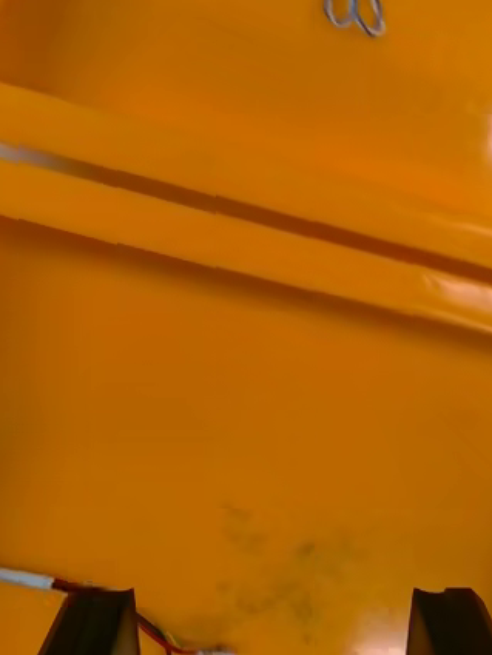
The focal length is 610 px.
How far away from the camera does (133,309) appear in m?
0.240

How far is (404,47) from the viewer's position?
22.8 centimetres

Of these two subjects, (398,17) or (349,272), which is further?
(398,17)

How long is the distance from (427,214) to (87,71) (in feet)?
0.441

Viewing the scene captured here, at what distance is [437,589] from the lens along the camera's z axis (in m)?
0.273

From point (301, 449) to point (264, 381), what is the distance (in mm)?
34

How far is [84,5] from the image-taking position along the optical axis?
21.8 centimetres

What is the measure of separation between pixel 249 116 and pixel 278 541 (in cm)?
17.5

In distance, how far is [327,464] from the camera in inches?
10.16

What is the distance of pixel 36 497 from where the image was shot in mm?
249

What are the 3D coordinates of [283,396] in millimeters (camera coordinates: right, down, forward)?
(15, 28, 251)

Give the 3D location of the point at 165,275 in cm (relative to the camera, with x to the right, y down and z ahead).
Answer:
(-3.1, -2.0, 23.8)

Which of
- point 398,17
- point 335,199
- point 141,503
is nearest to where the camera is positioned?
point 335,199

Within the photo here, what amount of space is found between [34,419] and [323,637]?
0.158 metres

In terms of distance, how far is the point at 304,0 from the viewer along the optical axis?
0.729ft

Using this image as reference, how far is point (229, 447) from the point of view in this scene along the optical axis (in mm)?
253

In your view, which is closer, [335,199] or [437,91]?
[335,199]

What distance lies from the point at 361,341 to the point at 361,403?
26mm

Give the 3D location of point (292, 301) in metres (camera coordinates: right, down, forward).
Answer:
(0.019, -0.011, 0.244)

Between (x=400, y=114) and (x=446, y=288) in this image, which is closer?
(x=446, y=288)

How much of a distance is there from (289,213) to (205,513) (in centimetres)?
14.1

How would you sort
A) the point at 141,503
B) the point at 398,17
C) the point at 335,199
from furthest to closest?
the point at 141,503 > the point at 398,17 > the point at 335,199

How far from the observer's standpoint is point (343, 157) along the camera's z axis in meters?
0.234
